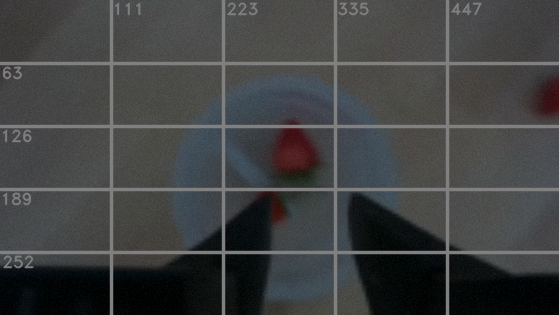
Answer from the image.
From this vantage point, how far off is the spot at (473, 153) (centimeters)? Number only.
25.3
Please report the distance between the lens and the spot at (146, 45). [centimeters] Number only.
21.8
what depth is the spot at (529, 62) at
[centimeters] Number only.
25.8
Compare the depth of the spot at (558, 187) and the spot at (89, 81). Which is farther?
spot at (558, 187)
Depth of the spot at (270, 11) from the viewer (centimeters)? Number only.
22.9
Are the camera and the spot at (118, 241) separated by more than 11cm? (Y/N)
Y
